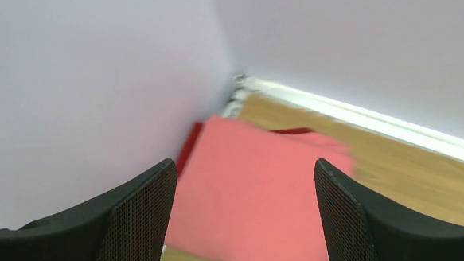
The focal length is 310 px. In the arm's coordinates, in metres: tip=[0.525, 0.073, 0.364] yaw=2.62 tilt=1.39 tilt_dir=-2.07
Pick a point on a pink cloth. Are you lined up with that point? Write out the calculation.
Pink cloth: at (247, 216)
Where the gripper would land if it went straight down: (280, 254)
Gap right in the image ≈ -0.047 m
Gap up in the image ≈ 0.054 m
Image right, in the arm's axes = (cos(yaw), sin(yaw)) = (cos(2.62), sin(2.62)) = (-0.867, 0.498)
Image up, in the arm's axes = (-sin(yaw), cos(yaw)) = (-0.498, -0.867)
Move = gap right * image right + gap up * image up = -0.047 * (-0.867, 0.498) + 0.054 * (-0.498, -0.867) = (0.014, -0.070) m
Target = tip + move = (0.525, 0.073) + (0.014, -0.070) = (0.539, 0.003) m
Length of the move = sqrt(0.014^2 + (-0.070)^2) = 0.071 m
Lined up (within 0.02 m)? 0.071 >= 0.02, so no
